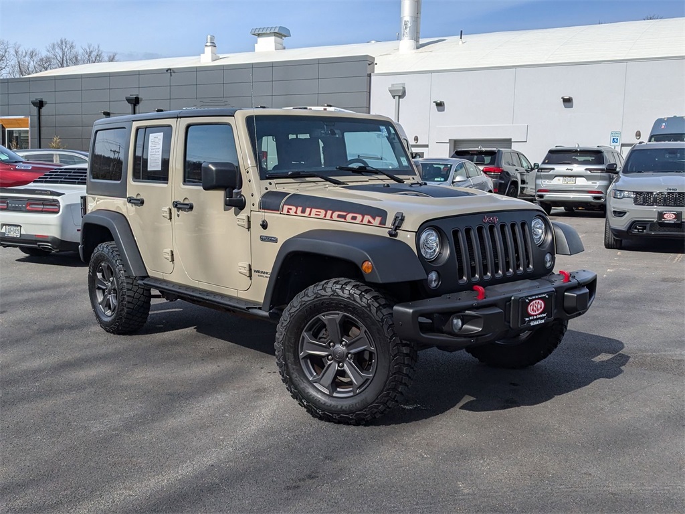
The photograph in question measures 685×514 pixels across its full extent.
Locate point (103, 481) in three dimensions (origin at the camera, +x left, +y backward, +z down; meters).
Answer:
(1.20, -3.45, 1.13)

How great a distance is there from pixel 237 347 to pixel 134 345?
886mm

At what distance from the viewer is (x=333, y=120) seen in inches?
214

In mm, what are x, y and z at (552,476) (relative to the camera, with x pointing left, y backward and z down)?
(-1080, -3533, 1128)

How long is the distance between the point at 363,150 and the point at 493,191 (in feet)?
39.8

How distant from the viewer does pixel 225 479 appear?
3.49 meters

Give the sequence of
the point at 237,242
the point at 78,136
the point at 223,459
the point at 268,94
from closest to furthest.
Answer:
the point at 223,459 → the point at 237,242 → the point at 268,94 → the point at 78,136

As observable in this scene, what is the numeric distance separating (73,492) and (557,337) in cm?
336

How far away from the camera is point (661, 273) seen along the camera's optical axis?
9625 millimetres

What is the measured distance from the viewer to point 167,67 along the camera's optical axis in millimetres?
38625

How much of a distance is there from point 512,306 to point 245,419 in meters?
1.78

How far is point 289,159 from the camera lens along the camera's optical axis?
502 cm

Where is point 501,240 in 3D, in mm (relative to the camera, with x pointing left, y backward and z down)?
(-1020, -4418, -105)

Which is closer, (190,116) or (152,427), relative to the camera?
(152,427)

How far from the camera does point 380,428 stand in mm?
4145

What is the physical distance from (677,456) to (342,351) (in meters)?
1.96

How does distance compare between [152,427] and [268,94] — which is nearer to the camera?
[152,427]

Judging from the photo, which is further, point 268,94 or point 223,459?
point 268,94

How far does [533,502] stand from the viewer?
3266 millimetres

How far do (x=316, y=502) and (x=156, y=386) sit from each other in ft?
6.65

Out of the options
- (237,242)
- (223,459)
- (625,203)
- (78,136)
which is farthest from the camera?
(78,136)

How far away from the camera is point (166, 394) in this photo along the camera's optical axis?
473cm

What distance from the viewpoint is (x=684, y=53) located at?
24172 millimetres
